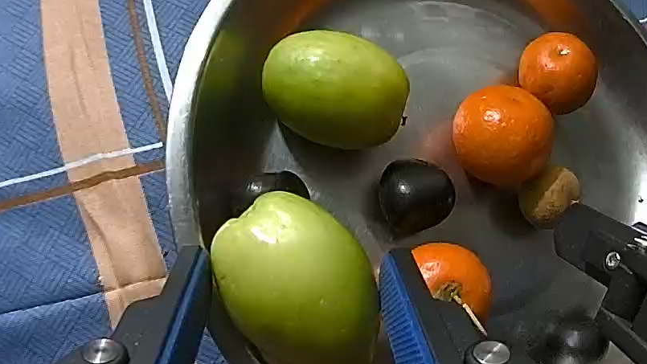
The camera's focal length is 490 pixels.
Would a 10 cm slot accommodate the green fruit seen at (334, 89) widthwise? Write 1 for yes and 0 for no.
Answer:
1
